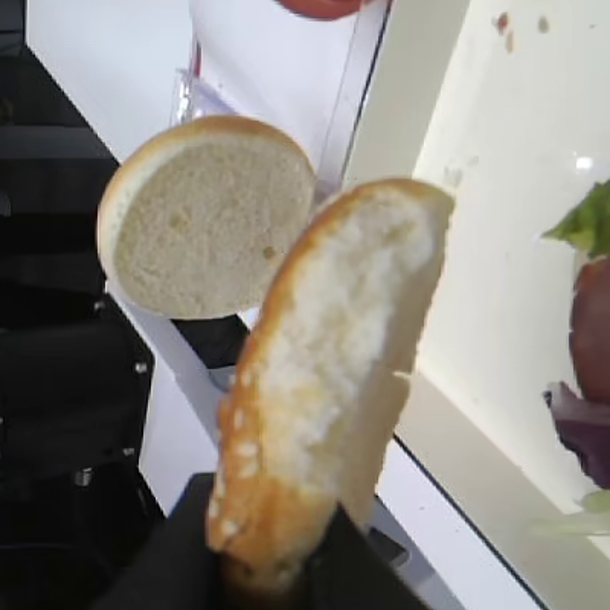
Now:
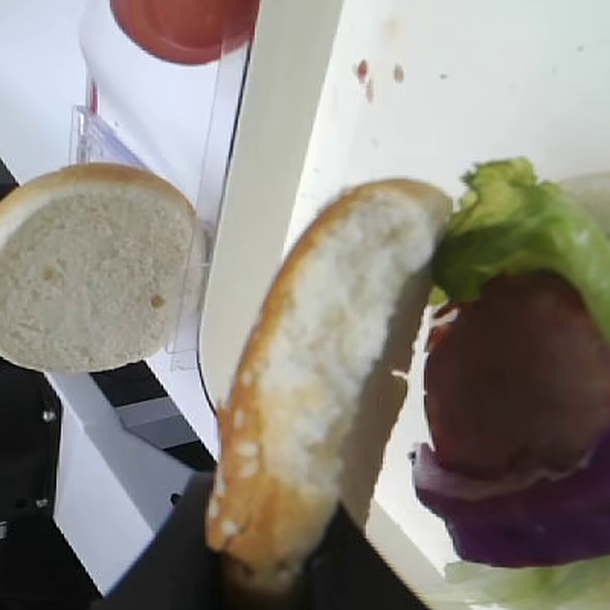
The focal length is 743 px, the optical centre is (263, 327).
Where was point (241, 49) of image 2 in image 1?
[379, 0]
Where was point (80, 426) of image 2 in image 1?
[171, 377]
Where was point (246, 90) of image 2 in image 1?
[384, 40]
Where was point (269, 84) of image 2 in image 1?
[407, 35]
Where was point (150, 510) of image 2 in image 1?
hidden
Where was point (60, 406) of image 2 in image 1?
[152, 359]
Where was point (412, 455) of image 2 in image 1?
[547, 394]
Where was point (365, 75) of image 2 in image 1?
[505, 27]
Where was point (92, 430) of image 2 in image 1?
[183, 382]
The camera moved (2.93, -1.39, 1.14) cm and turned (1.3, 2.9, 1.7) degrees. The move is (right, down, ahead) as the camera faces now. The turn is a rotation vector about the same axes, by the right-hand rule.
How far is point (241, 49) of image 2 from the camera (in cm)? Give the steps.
In image 1: (379, 0)
Lens distortion: small
Corrected for the turn = (379, 0) rotated by (-1.3, -2.9, -1.7) degrees = (331, 19)
Disparity in x = 331 − 241 = 90 px
Pixels from centre = 331 − 263 = 68 px
Depth = (focal length × move right − pixels from centre × move ahead) / disparity = (743 × 2.93 − 68 × 1.14) / 90 = (2176.99 − 77.52) / 90 = 2099.47 / 90 = 23.3 cm
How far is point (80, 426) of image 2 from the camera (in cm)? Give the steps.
In image 1: (171, 377)
Lens distortion: small
Corrected for the turn = (171, 377) rotated by (-1.3, -2.9, -1.7) degrees = (134, 398)
Disparity in x = 134 − 80 = 54 px
Pixels from centre = 134 − 263 = -129 px
Depth = (focal length × move right − pixels from centre × move ahead) / disparity = (743 × 2.93 − (-129) × 1.14) / 54 = (2176.99 − (-147.06)) / 54 = 2324.05 / 54 = 43.0 cm
